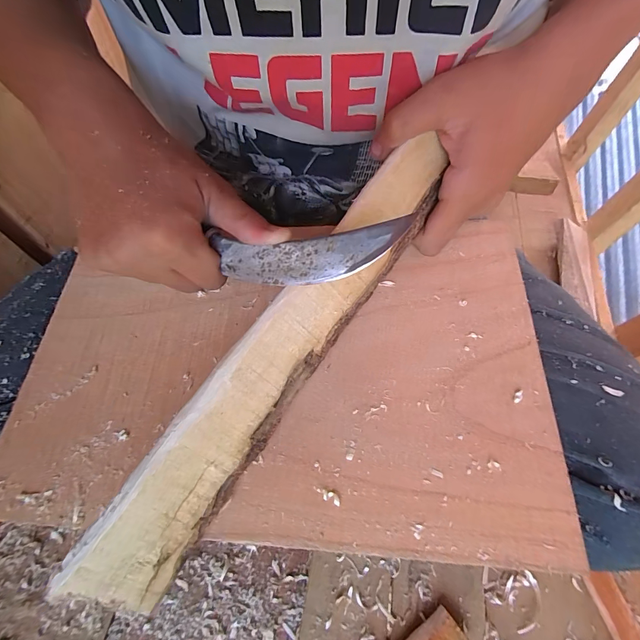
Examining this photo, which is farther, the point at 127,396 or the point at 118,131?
the point at 127,396

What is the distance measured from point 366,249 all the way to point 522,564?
164 mm

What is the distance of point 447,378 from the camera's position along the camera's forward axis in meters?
0.199

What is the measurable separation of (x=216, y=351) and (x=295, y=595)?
0.286 metres

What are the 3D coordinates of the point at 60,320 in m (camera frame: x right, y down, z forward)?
(-0.186, 0.000, 0.246)

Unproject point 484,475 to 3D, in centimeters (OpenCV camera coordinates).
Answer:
(8.4, 8.0, 17.5)

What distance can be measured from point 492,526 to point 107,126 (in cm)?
28.5

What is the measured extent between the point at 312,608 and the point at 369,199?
380 mm

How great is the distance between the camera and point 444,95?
18.7 centimetres

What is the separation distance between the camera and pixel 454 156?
0.653 ft

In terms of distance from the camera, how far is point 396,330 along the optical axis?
0.704 ft

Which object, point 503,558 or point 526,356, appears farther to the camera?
point 526,356

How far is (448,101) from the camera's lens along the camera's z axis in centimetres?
18.7

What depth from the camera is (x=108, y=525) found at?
0.149 meters

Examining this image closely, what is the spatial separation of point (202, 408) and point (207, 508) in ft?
0.166

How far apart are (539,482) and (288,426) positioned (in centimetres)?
13.3

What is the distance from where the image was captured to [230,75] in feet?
0.694

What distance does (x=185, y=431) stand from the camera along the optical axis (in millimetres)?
160

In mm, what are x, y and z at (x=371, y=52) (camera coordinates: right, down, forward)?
(30, -154, 196)

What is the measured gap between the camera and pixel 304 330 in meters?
0.183

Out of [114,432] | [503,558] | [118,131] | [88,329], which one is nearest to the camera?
[503,558]

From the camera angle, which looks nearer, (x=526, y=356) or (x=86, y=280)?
(x=526, y=356)

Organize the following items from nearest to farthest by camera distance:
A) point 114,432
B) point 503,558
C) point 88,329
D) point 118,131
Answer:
point 503,558
point 118,131
point 114,432
point 88,329
